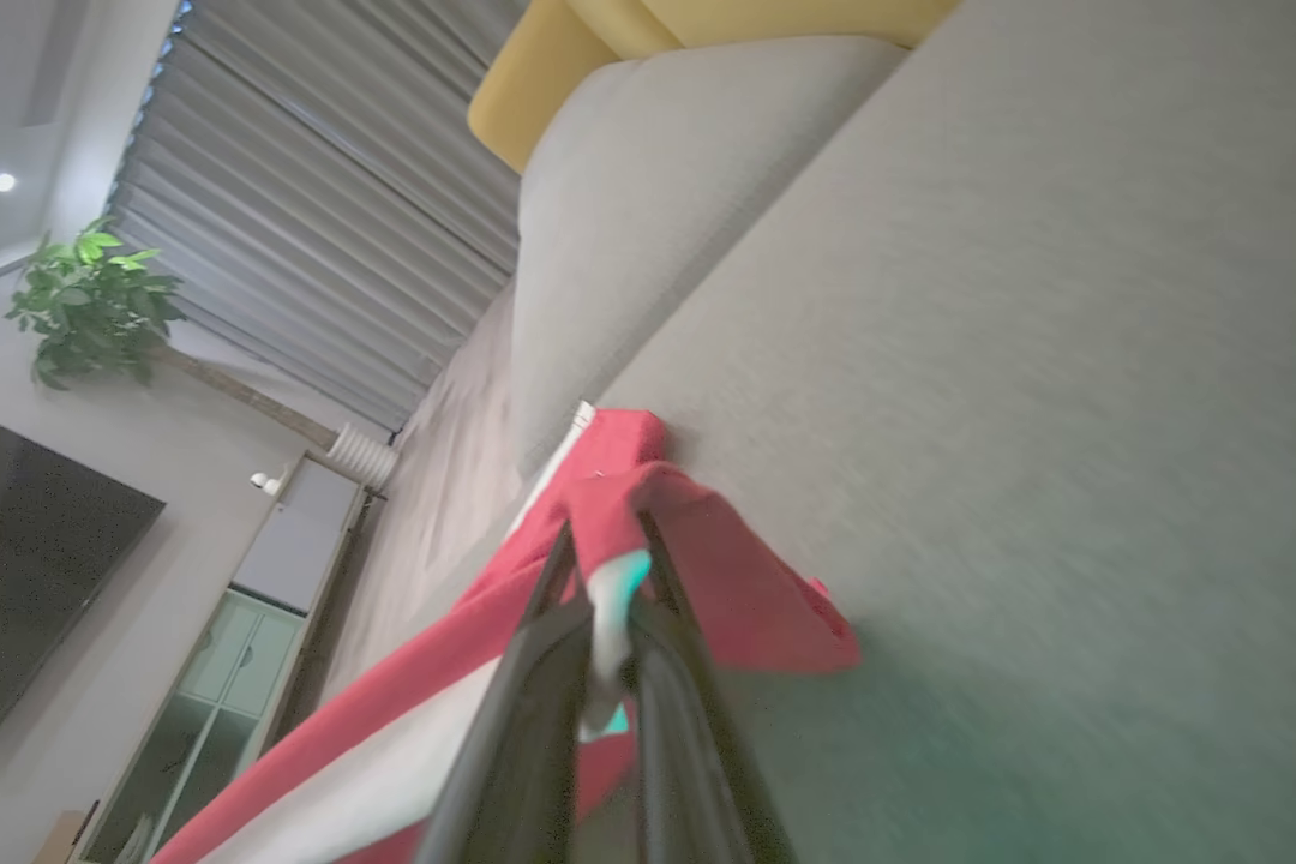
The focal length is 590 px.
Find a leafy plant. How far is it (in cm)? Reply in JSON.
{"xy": [97, 301], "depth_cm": 267.6}
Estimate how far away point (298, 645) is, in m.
2.302
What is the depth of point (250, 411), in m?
3.327
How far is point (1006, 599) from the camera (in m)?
0.147
